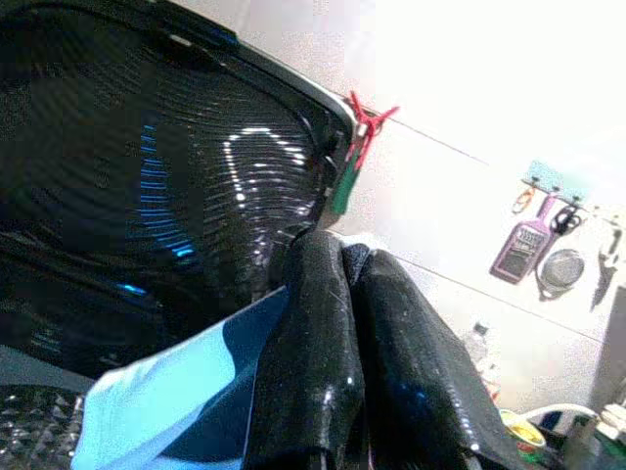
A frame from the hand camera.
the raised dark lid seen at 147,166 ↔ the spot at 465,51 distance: 64 centimetres
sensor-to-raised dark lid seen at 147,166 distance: 46 centimetres
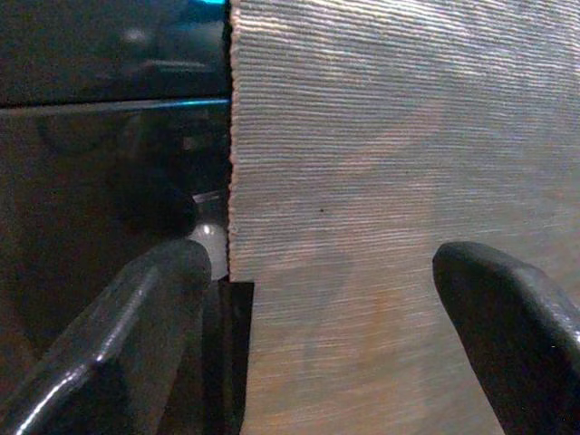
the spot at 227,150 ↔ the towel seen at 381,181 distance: 6 centimetres
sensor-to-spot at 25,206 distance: 11 centimetres
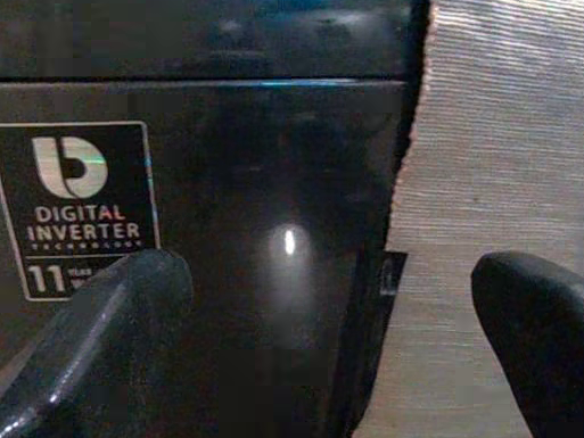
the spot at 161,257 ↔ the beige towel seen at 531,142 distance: 15 centimetres
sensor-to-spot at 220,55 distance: 15 centimetres
